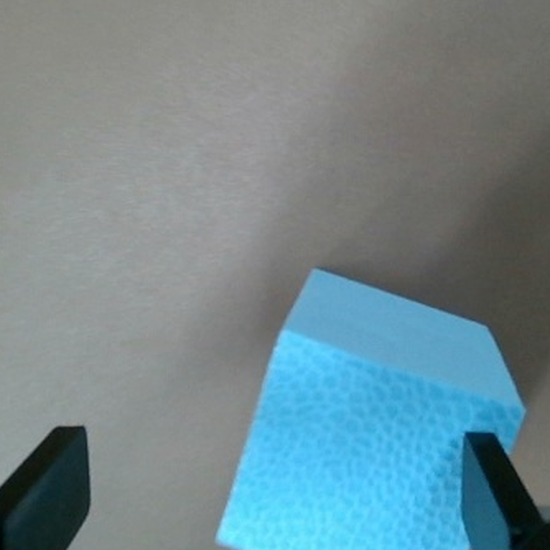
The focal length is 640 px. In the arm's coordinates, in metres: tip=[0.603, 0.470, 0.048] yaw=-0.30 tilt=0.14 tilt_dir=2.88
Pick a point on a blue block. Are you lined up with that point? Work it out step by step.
Blue block: pixel (369, 465)
Where the gripper would land: (281, 443)
Error right in the image ≈ 0.023 m
Error up in the image ≈ 0.002 m
Image right, in the arm's axes = (cos(yaw), sin(yaw)) = (cos(-0.30), sin(-0.30)) = (0.955, -0.296)
Image up, in the arm's axes = (-sin(yaw), cos(yaw)) = (0.296, 0.955)
Move = error right × image right + error up × image up = 0.023 × (0.955, -0.296) + 0.002 × (0.296, 0.955) = (0.023, -0.005) m
Goal = tip + move = (0.603, 0.470) + (0.023, -0.005) = (0.626, 0.465) m
Length of the move = √(0.023² + (-0.005)²) = 0.024 m
Lined up (within 0.02 m)? 0.024 ≥ 0.02, so no
